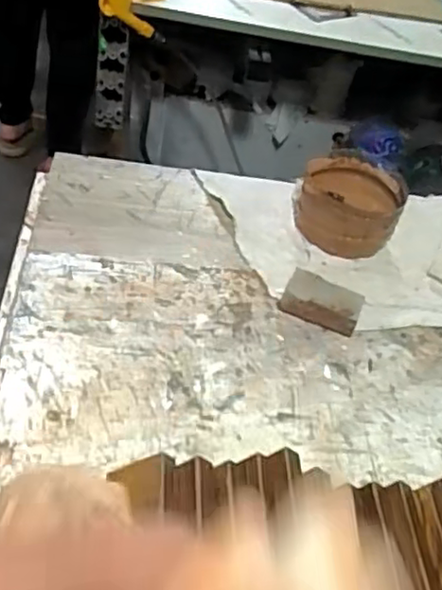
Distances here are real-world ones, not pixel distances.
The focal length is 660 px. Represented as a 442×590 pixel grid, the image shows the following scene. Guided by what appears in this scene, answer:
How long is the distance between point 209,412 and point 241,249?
19.7 centimetres

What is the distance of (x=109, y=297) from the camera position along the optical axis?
22.50 inches

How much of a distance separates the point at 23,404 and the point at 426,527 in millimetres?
290

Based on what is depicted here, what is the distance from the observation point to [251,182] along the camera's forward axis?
73.7cm

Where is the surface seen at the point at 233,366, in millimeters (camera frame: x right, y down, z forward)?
(10, 59, 542)

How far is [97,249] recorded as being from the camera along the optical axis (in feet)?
2.016

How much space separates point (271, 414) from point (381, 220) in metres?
0.234

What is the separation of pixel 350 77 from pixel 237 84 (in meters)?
0.270

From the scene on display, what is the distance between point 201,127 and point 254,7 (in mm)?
468

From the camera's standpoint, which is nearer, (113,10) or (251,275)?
(251,275)

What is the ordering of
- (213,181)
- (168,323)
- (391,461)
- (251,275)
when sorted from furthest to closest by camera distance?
1. (213,181)
2. (251,275)
3. (168,323)
4. (391,461)

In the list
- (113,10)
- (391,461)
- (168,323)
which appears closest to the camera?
(391,461)

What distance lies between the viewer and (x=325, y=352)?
567mm

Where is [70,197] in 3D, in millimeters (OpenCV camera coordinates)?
(-153, -99, 669)

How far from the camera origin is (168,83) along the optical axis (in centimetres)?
151.7

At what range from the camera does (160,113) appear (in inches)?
62.82

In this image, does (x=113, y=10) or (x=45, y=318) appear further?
(x=113, y=10)

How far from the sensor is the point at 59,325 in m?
0.543

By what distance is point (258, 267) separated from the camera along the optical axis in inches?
25.06

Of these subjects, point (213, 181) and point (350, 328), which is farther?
point (213, 181)

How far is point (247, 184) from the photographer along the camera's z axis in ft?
2.409

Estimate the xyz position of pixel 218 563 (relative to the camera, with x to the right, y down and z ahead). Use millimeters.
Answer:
(-1, 111, 279)

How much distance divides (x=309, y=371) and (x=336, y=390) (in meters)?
0.027
